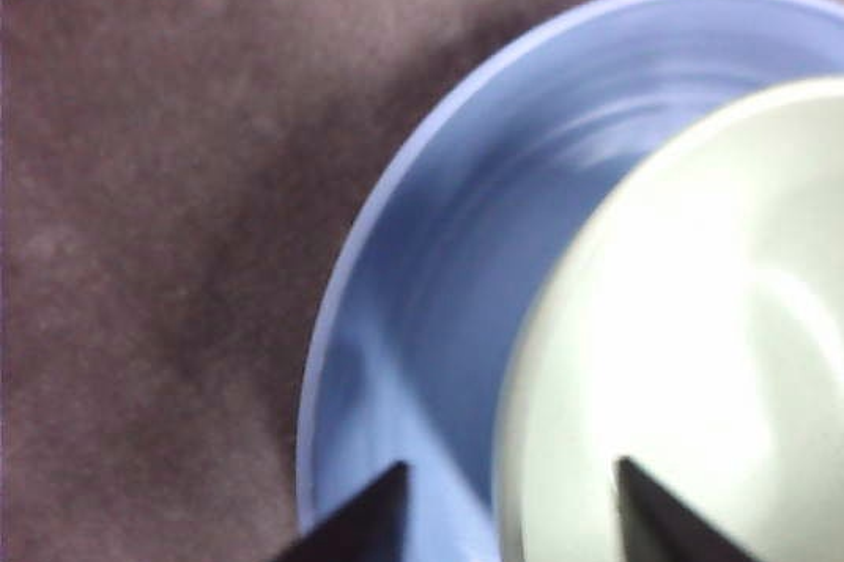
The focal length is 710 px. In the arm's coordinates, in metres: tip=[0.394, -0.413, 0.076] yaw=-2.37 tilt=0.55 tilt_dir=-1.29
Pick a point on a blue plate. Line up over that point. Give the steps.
Blue plate: pixel (463, 227)
Spot straight below the gripper: (473, 461)
Offset right in the picture ~ -0.004 m
Offset up in the picture ~ 0.050 m
Picture right, in the arm's axes = (cos(yaw), sin(yaw)) = (cos(-2.37), sin(-2.37)) = (-0.717, -0.697)
Picture up, in the arm's axes = (-sin(yaw), cos(yaw)) = (0.697, -0.717)
Move = offset right * picture right + offset up * picture up = -0.004 * (-0.717, -0.697) + 0.050 * (0.697, -0.717) = (0.038, -0.033) m
New position = tip + move = (0.394, -0.413) + (0.038, -0.033) = (0.432, -0.446) m
Length of the move = sqrt(0.038**2 + (-0.033)**2) = 0.050 m
Lined up already (within 0.02 m)? 0.050 >= 0.02, so no
